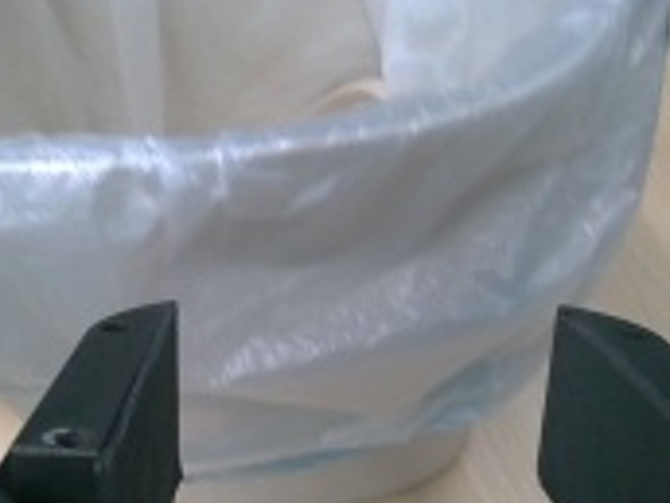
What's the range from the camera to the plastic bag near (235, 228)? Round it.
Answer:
approx. 0.19m
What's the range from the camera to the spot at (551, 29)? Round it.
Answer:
approx. 0.20m
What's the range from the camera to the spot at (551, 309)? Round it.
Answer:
approx. 0.23m
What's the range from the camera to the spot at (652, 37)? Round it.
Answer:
approx. 0.20m
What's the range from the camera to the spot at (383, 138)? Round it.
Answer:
approx. 0.18m
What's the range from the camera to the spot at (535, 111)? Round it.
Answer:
approx. 0.19m
